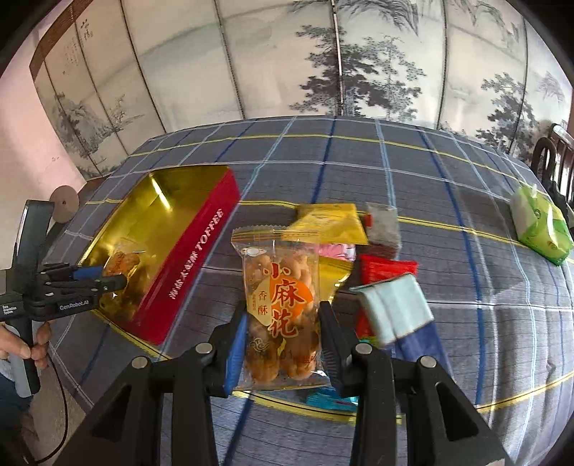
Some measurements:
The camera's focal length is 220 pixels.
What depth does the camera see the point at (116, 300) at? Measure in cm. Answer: The camera is 22.3 centimeters from the point at (116, 300).
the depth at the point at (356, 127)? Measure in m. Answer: I'd say 0.416 meters.
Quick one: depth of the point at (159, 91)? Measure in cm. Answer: I'd estimate 82.7 centimeters.
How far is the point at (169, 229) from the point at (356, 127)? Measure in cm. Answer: 42.6 centimeters
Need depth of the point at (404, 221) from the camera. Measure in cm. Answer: It's about 23.9 centimeters away.
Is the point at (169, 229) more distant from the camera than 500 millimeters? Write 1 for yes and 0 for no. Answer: 0
